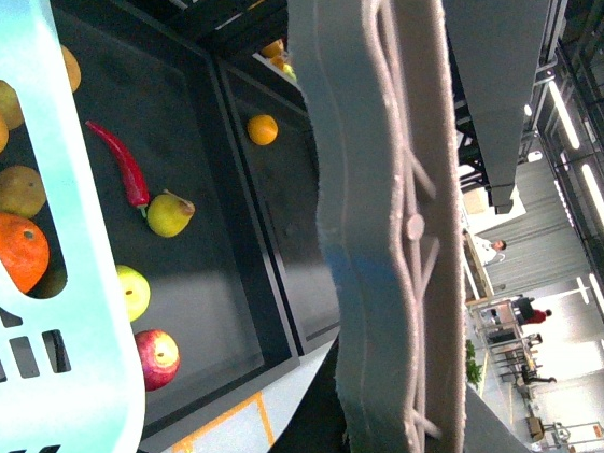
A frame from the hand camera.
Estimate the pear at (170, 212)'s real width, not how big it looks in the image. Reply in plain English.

The estimated width of the pear at (170, 212) is 6.5 cm.

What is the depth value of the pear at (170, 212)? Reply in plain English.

The distance between the lens and the pear at (170, 212) is 69.0 cm.

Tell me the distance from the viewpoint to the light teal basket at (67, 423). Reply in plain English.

The z-distance from the camera to the light teal basket at (67, 423) is 20.9 cm.

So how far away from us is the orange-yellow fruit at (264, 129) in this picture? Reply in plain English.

The depth of the orange-yellow fruit at (264, 129) is 116.4 cm.

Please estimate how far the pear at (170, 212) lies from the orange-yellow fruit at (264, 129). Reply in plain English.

A string stretched from the pear at (170, 212) to the orange-yellow fruit at (264, 129) would measure 54.5 cm.

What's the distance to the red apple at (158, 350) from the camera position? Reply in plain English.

The red apple at (158, 350) lies at roughly 57.7 cm from the camera.

